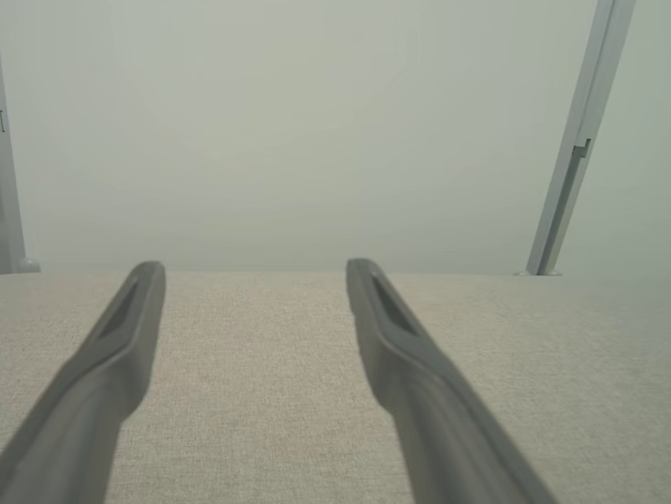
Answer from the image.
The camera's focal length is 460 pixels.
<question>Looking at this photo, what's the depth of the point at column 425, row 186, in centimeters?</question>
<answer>About 85.6 cm from the camera.</answer>
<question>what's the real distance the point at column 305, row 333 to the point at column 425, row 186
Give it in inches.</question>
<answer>roughly 20.5 in</answer>
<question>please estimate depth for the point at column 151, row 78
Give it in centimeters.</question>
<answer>It's about 68.4 cm away.</answer>
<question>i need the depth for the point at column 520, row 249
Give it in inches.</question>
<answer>It's roughly 37.4 in from the lens.</answer>
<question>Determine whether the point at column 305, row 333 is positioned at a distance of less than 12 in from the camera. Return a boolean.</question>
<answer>False</answer>
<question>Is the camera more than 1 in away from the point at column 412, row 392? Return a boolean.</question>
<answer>True</answer>
